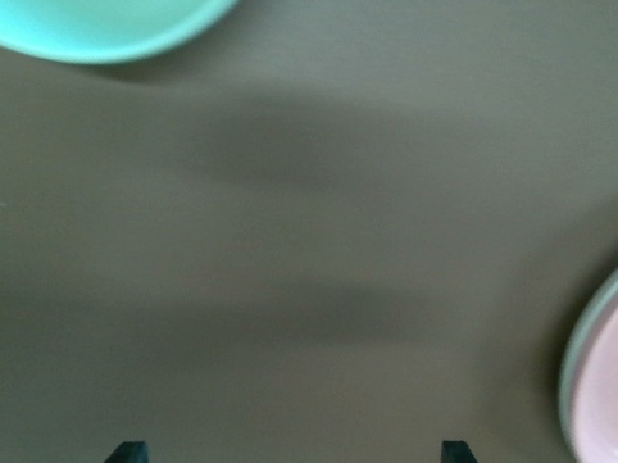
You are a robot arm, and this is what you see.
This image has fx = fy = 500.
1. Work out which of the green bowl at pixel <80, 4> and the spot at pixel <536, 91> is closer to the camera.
The green bowl at pixel <80, 4> is nearer.
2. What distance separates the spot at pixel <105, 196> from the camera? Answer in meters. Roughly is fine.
I'd estimate 0.24 m.
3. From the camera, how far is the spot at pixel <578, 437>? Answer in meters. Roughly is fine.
It's 0.27 m away.
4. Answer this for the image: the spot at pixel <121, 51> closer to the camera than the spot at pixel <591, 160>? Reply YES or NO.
YES.
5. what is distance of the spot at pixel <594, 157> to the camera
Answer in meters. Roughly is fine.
It's 0.25 m away.
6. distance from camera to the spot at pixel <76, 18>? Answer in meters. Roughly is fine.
0.20 m, roughly.
